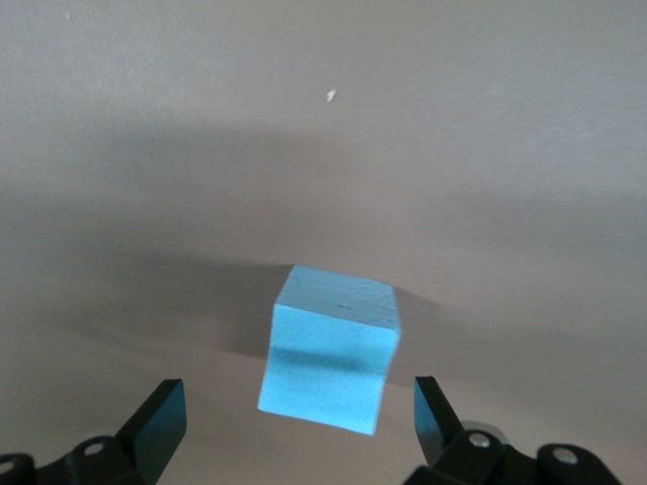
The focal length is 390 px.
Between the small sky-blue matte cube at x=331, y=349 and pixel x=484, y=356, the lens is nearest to the small sky-blue matte cube at x=331, y=349.
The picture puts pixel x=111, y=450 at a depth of 0.103 metres.
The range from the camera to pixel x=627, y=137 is 0.203 metres.
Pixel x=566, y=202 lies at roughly 0.215 metres from the camera.
